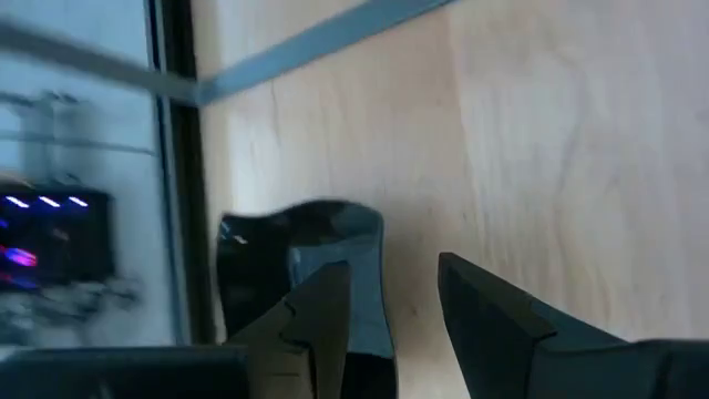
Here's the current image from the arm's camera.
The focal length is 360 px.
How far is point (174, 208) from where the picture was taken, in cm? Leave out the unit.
20.2
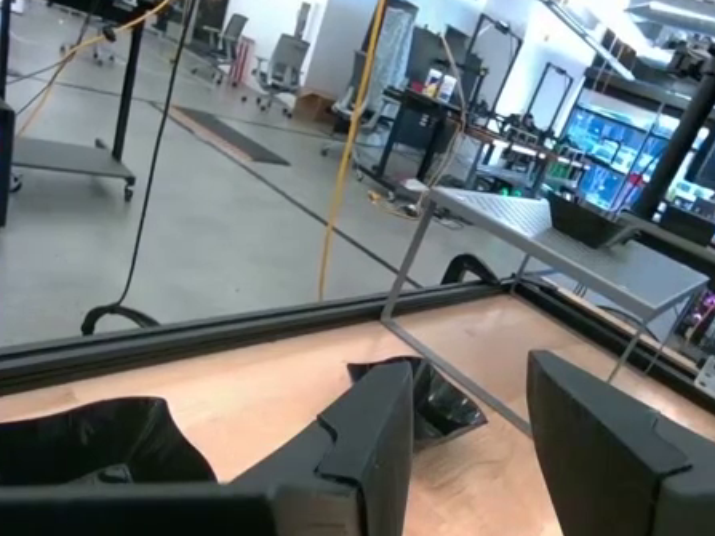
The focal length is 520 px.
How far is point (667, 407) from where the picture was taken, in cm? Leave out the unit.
58.0
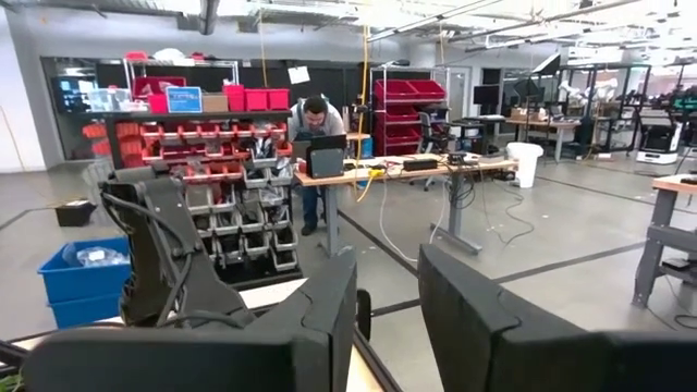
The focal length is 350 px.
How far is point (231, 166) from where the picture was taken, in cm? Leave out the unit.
228.1
